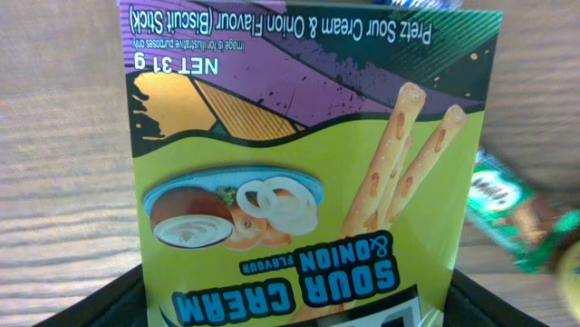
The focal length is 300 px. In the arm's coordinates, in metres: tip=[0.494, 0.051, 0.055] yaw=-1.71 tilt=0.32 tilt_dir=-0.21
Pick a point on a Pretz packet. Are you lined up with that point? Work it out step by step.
Pretz packet: pixel (306, 104)
Going straight down, the gripper lands at: (289, 268)
Error right in the image ~ 0.003 m
Error up in the image ~ 0.050 m
Image right, in the arm's axes = (cos(yaw), sin(yaw)) = (cos(-1.71), sin(-1.71)) = (-0.139, -0.990)
Image up, in the arm's axes = (-sin(yaw), cos(yaw)) = (0.990, -0.139)
Move = error right * image right + error up * image up = 0.003 * (-0.139, -0.990) + 0.050 * (0.990, -0.139) = (0.049, -0.010) m
New position = tip + move = (0.494, 0.051) + (0.049, -0.010) = (0.543, 0.041) m
Distance to move = sqrt(0.049**2 + (-0.010)**2) = 0.050 m
Lined up (within 0.02 m)? 0.050 >= 0.02, so no
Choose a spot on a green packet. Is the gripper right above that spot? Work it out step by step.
Green packet: pixel (526, 222)
Going straight down, the gripper lands at: (289, 268)
Error right in the image ~ 0.113 m
Error up in the image ~ 0.002 m
Image right, in the arm's axes = (cos(yaw), sin(yaw)) = (cos(-1.71), sin(-1.71)) = (-0.139, -0.990)
Image up, in the arm's axes = (-sin(yaw), cos(yaw)) = (0.990, -0.139)
Move = error right * image right + error up * image up = 0.113 * (-0.139, -0.990) + 0.002 * (0.990, -0.139) = (-0.014, -0.112) m
New position = tip + move = (0.494, 0.051) + (-0.014, -0.112) = (0.480, -0.061) m
Distance to move = sqrt((-0.014)**2 + (-0.112)**2) = 0.113 m
Lined up (within 0.02 m)? 0.113 >= 0.02, so no
